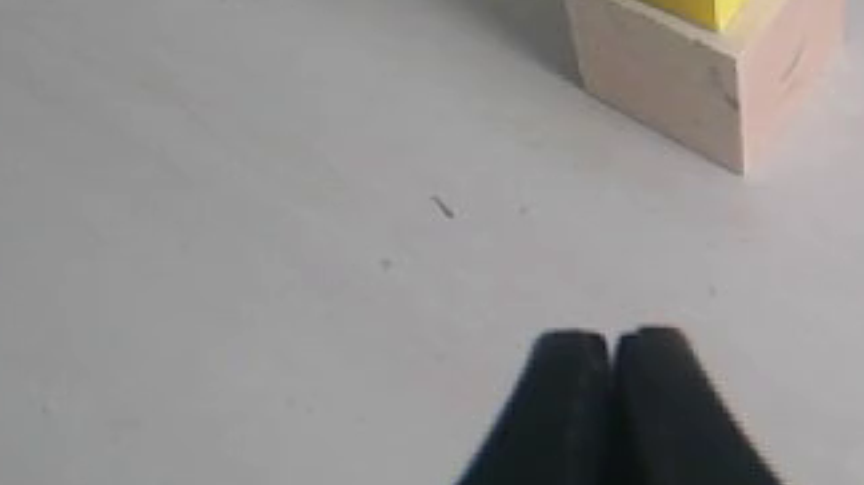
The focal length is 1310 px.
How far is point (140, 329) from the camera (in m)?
0.516
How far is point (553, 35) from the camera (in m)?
0.576
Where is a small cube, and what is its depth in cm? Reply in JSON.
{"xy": [721, 89], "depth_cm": 48.1}
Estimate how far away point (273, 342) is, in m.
0.505
